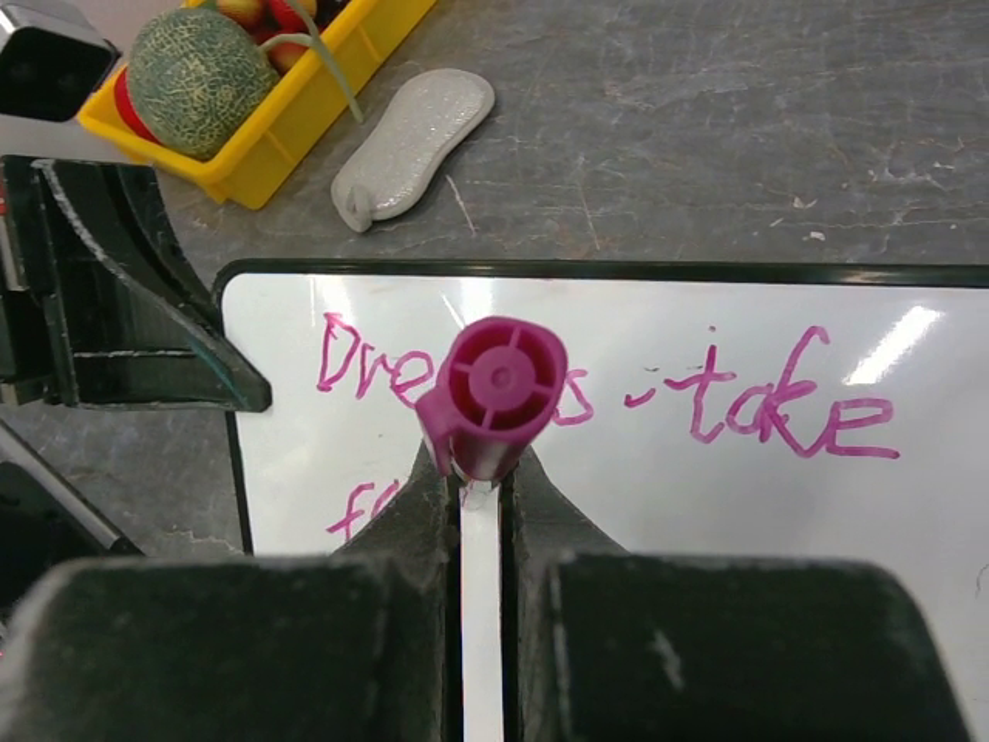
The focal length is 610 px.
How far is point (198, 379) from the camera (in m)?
0.25
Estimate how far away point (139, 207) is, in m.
0.25
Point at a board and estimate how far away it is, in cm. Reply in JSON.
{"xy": [774, 410], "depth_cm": 17.3}
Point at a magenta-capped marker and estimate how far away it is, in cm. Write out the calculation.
Location: (492, 401)
Opposite edges: (441, 368), (541, 430)
Size in pixels = sqrt((541 - 441)^2 + (430 - 368)^2) = 118 px
True size: about 1.3 cm
Depth = focal length * true size / size in pixels = 610 * 1.3 / 118 = 6.7 cm
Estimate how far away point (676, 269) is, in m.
0.18
